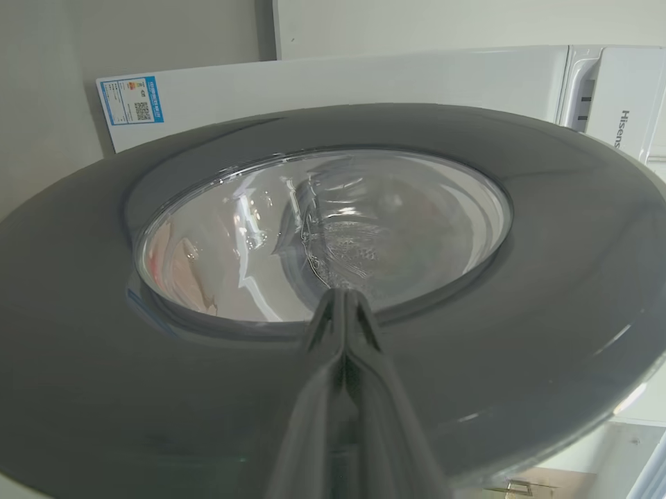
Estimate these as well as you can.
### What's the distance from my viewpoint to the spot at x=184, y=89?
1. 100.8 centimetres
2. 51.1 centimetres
2. 51.1 centimetres

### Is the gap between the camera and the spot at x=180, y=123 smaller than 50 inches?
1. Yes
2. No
1. Yes

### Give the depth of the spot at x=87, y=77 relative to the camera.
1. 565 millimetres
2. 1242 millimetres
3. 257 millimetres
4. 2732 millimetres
1. 565 millimetres

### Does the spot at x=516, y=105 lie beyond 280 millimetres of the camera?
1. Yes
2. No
1. Yes

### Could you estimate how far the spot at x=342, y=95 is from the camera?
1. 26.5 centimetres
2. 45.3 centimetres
2. 45.3 centimetres

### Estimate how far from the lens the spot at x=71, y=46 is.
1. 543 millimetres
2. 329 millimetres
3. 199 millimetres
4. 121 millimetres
1. 543 millimetres

